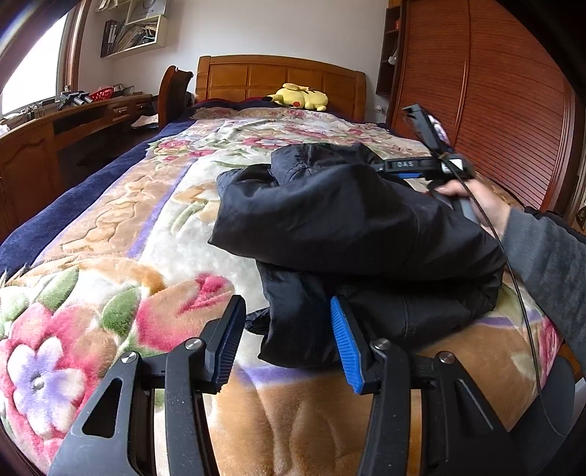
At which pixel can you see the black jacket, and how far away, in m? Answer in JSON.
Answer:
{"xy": [352, 227], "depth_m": 0.104}

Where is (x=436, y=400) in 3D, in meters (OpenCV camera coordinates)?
(0.046, 0.048, 0.048)

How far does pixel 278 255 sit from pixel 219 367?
0.198 ft

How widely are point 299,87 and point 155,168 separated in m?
1.484

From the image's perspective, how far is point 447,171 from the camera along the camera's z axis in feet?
0.743

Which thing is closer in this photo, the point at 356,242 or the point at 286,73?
the point at 356,242

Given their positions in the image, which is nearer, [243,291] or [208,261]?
[243,291]

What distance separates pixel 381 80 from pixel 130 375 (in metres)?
2.365

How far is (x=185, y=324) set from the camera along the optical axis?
0.461 feet

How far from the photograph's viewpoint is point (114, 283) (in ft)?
0.530

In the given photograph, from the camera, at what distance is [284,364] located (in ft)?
0.361

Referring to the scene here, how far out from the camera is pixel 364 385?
59mm

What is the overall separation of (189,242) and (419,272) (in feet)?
0.694

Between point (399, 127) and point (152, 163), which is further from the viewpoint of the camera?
point (399, 127)

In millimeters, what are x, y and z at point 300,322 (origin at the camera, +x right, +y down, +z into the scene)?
(6, 37, 109)

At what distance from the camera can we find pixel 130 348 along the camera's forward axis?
11.7 centimetres

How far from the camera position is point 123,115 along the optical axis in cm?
102.1

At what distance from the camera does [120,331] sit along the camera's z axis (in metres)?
0.125
